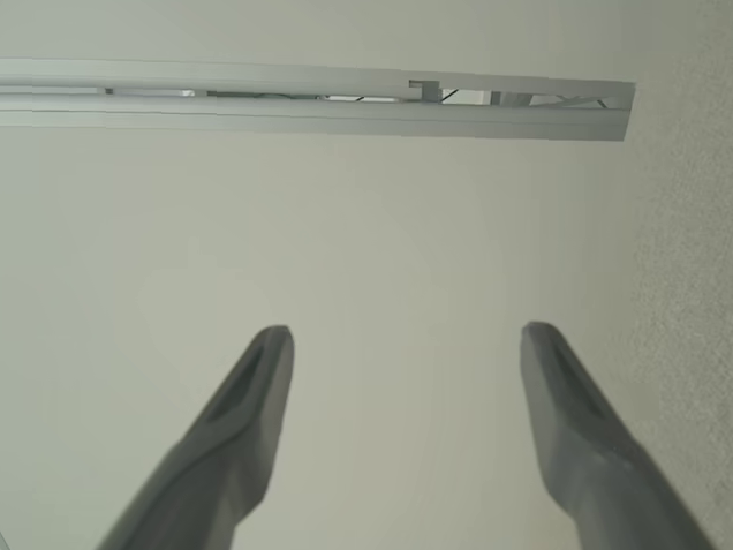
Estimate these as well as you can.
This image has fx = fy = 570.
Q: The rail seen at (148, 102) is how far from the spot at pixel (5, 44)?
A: ~166 millimeters
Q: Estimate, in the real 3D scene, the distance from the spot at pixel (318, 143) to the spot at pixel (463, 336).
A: ~328 millimeters
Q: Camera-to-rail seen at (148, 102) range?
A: ~685 millimeters
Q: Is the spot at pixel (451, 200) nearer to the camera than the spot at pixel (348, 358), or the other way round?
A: The spot at pixel (451, 200)
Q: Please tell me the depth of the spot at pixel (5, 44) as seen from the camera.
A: ~665 millimeters
